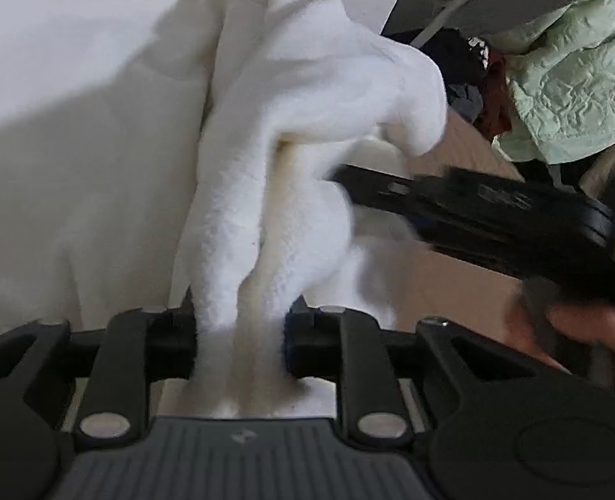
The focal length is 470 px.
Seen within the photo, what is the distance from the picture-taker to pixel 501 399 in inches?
2.89

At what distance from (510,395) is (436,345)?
0.071ft

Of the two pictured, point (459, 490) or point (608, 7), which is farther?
point (608, 7)

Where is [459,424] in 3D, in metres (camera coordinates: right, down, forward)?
(0.025, 0.028, 0.069)

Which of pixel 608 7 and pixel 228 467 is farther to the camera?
pixel 608 7

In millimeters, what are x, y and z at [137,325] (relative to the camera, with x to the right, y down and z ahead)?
(-36, 17, 96)

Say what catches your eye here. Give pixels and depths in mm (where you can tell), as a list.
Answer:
- white fleece garment (12, 116)
- pale green jacket (576, 79): 972 mm

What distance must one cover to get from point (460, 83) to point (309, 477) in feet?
3.339

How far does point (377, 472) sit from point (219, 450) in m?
0.022

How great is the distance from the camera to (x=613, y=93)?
96.0 centimetres

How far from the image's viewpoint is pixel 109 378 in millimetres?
75

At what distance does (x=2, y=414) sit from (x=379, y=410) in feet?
0.196

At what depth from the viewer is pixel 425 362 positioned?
92mm

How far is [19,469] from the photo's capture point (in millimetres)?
51

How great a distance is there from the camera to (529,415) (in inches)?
2.72

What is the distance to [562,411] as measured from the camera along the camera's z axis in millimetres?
69

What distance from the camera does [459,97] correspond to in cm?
92.7
